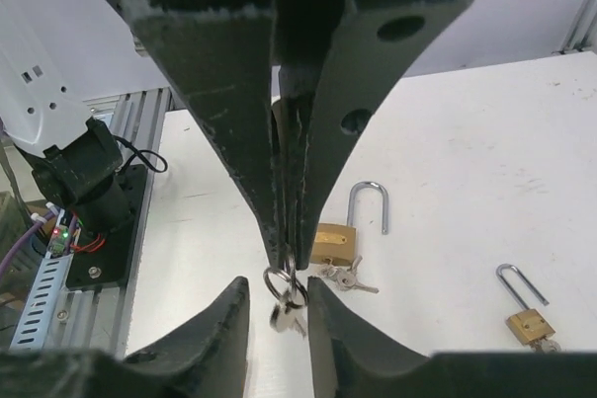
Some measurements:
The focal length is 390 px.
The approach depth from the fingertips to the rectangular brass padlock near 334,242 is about 0.179 m.
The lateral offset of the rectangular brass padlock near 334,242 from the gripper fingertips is 0.057 m to the right.
